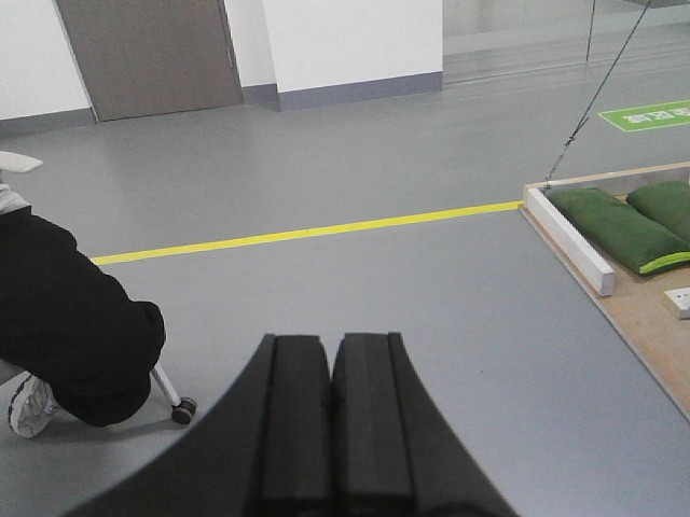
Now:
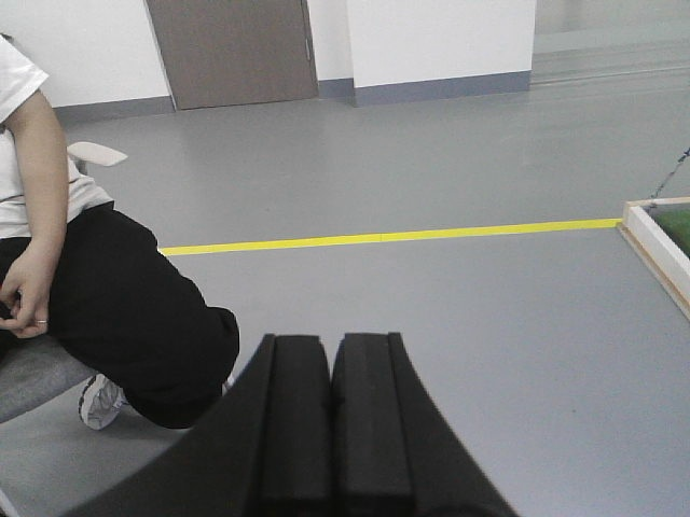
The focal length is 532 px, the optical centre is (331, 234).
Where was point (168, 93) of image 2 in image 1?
[88, 104]
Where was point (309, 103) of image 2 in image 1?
[235, 110]
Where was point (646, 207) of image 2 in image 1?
[542, 188]
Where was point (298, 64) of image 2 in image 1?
[220, 71]
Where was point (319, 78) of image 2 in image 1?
[243, 84]
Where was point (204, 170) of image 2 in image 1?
[129, 180]
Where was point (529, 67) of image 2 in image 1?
[441, 68]
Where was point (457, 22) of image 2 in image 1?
[371, 27]
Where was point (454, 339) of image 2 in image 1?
[376, 320]
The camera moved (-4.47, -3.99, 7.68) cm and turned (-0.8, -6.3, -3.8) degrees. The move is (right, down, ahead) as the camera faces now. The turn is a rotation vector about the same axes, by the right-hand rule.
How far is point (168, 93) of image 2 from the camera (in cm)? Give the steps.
Same point in image 1: (88, 104)
Lens distortion: small
With the camera's turn undone = (88, 104) rotated by (0.8, 6.3, 3.8) degrees = (164, 88)
Shift in y = 88 - 93 = -5 px, too small to triangulate
Depth ≈ 332.3 cm
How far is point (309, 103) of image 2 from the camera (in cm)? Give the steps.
Same point in image 1: (235, 110)
Lens distortion: small
With the camera's turn undone = (235, 110) rotated by (0.8, 6.3, 3.8) degrees = (303, 100)
Shift in x = 303 - 309 = -6 px, too small to triangulate
Depth ≈ 316.2 cm
